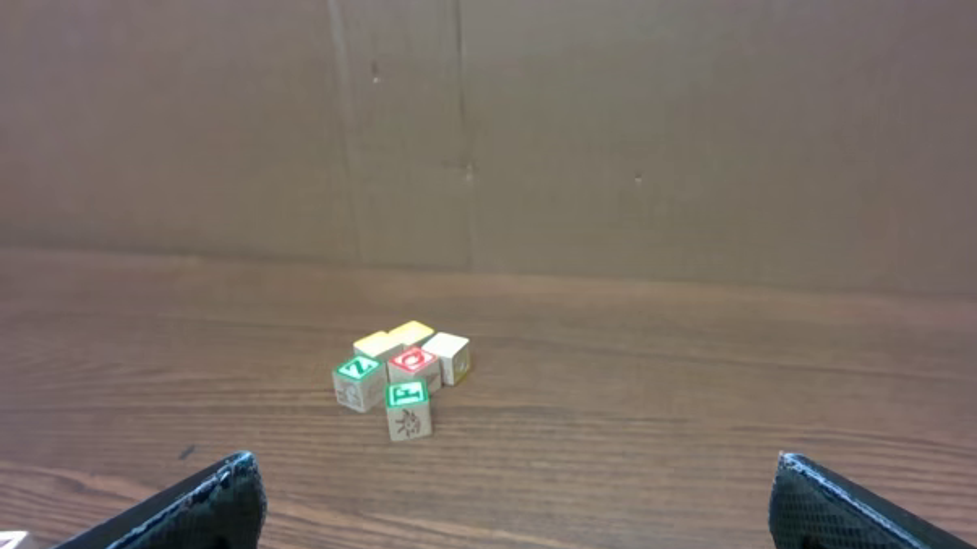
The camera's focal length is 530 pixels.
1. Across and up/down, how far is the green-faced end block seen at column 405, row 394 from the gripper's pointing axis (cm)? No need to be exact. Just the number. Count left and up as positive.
[8, -15]
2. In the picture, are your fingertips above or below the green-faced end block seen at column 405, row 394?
below
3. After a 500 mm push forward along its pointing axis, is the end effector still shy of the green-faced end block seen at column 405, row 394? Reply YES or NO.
NO
